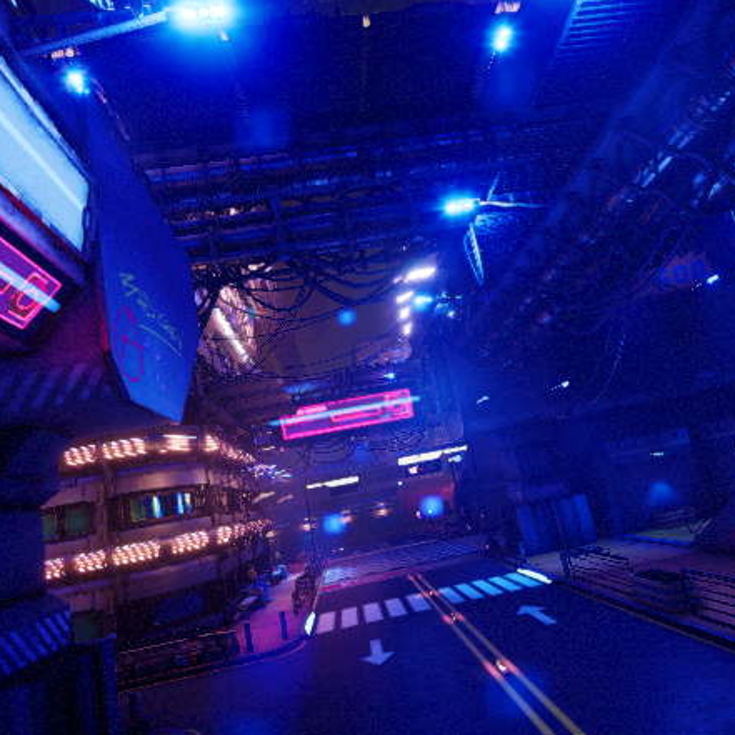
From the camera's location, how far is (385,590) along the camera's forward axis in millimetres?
27763

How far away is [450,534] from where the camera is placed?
4999 cm

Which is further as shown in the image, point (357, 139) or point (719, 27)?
point (357, 139)

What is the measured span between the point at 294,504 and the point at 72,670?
6099cm

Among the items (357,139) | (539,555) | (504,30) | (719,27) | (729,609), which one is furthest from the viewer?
(539,555)

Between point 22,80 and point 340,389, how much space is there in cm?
4157

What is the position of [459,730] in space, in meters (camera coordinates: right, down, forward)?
(1.87, 7.39, 10.34)

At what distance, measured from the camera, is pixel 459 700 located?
1180 cm

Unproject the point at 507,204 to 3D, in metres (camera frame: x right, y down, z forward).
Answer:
(4.22, -4.85, 16.18)

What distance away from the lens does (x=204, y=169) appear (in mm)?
20455

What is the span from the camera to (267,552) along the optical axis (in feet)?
136

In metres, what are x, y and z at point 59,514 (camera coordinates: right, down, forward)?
(-14.04, 6.76, 24.43)

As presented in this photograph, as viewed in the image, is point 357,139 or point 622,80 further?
point 357,139

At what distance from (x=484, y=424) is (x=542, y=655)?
684 inches

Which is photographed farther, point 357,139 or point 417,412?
point 417,412

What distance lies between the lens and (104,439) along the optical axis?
80.5 feet

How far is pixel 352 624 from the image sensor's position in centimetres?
2159

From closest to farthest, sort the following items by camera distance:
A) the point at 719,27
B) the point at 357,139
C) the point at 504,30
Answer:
the point at 719,27 < the point at 504,30 < the point at 357,139

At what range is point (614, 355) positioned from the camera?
3180 centimetres

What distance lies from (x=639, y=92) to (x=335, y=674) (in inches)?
671

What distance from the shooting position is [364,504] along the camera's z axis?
70.7 m

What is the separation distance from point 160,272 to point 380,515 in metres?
61.1

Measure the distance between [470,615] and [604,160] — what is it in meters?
15.7
